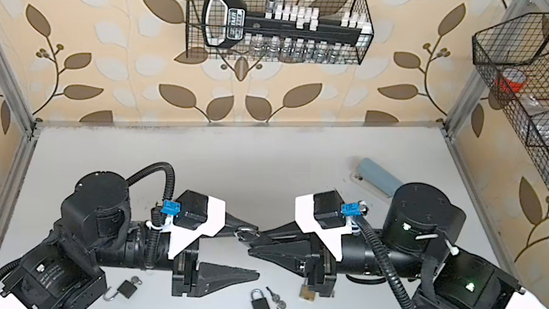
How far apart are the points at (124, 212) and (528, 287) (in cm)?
95.5
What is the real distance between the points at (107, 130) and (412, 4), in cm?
81.8
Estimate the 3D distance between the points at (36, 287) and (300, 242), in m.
0.293
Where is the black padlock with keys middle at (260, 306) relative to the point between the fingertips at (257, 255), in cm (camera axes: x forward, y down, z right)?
35.7, 17.1, 4.2
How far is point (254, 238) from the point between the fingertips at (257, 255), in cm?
2.4
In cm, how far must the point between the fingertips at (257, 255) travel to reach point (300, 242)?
5.6
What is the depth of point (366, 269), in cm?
51.6
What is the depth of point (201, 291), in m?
0.530
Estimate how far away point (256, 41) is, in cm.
89.0
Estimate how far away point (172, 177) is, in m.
0.480
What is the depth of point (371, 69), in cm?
112.4
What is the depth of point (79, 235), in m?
0.462
